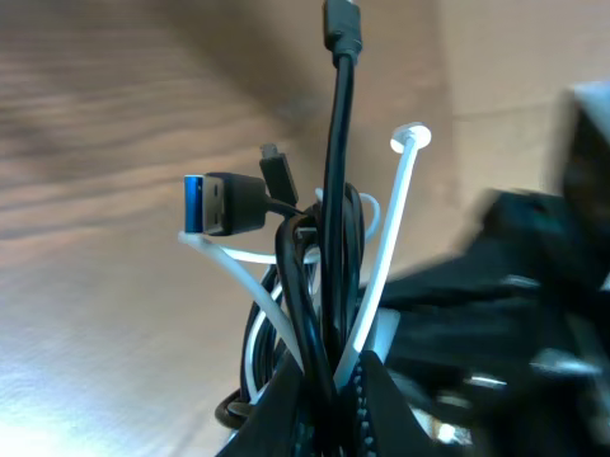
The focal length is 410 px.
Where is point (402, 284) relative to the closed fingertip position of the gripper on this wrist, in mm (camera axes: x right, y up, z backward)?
(27, 15, -40)

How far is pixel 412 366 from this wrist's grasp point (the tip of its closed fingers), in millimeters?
53

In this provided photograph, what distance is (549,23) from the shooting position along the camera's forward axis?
0.687 meters

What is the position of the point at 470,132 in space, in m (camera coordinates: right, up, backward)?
(0.348, 0.201, -0.841)

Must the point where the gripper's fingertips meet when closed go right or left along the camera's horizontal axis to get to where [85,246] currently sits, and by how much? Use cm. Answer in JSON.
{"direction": "left", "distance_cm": 15.2}

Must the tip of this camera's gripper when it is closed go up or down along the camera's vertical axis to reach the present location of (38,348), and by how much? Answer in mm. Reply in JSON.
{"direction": "down", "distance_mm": 40}

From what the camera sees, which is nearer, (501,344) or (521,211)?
(501,344)

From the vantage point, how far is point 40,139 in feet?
0.870

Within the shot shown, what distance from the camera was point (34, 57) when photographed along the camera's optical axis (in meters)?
0.264

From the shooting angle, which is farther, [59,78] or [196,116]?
[196,116]

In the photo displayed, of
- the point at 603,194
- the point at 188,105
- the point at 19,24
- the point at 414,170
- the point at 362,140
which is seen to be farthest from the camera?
the point at 414,170

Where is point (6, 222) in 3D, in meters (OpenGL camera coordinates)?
(-0.174, 0.003, -0.253)

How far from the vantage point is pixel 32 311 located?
0.860ft

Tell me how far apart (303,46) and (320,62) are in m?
0.034

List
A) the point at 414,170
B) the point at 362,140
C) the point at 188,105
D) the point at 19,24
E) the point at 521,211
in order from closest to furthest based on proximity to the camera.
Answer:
the point at 521,211 → the point at 19,24 → the point at 188,105 → the point at 362,140 → the point at 414,170

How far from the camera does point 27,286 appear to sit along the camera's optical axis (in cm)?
26.0

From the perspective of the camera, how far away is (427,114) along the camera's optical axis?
29.62 inches

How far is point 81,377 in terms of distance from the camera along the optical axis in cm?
28.4

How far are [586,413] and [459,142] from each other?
0.821 m

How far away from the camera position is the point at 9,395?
0.253 m

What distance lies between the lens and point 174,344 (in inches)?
13.32

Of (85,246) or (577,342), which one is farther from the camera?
(85,246)

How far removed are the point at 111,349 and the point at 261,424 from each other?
0.276 m

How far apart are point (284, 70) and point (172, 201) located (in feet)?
0.650

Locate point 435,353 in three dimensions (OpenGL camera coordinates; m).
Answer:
(0.040, -0.039, -0.125)

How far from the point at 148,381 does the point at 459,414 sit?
0.827 feet

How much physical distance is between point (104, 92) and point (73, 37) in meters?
0.037
